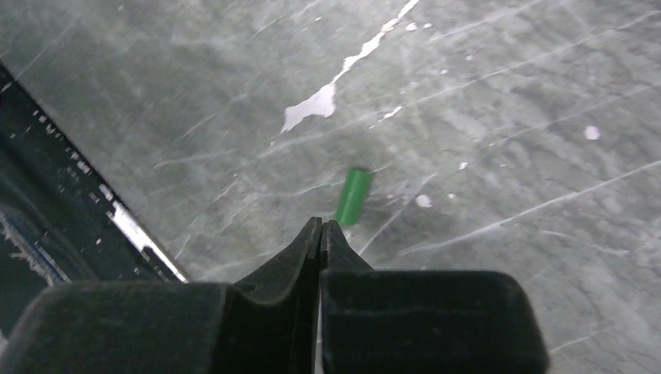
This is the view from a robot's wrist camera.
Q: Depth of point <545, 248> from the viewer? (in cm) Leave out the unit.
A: 18.2
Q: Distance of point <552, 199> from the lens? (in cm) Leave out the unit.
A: 18.1
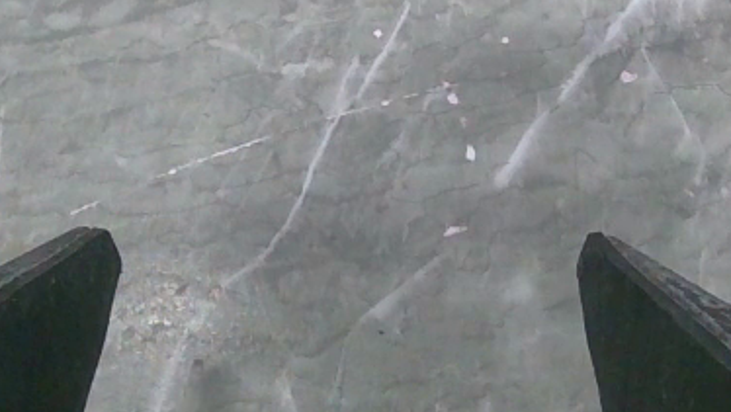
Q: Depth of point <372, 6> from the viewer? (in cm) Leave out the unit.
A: 22.5
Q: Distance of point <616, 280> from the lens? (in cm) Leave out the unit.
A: 12.6
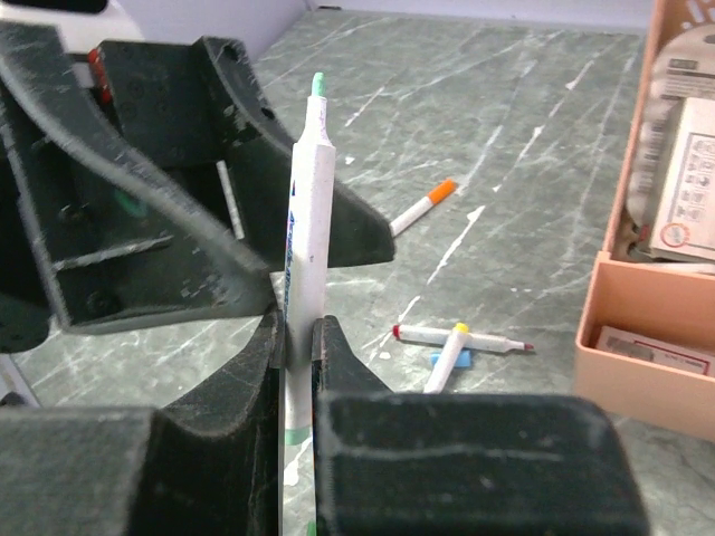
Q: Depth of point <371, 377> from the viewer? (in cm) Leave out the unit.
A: 9.4
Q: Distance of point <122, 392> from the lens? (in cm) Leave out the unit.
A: 48.8
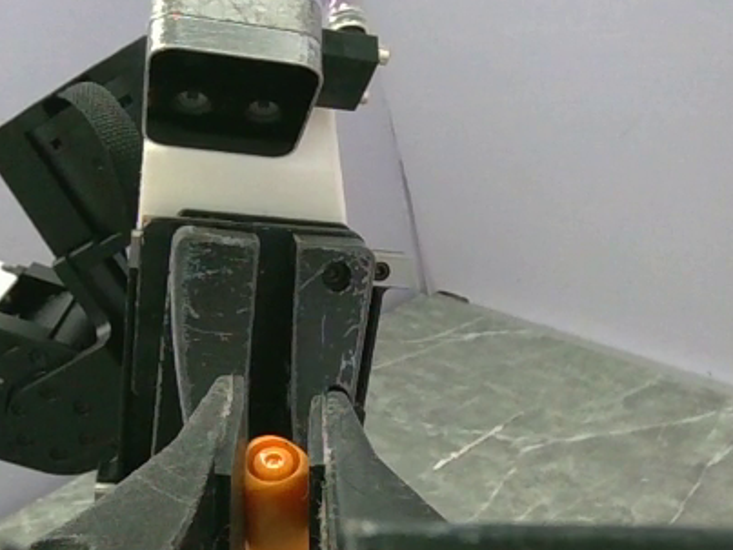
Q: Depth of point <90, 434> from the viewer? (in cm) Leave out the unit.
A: 28.8
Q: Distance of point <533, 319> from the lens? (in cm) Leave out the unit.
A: 87.4
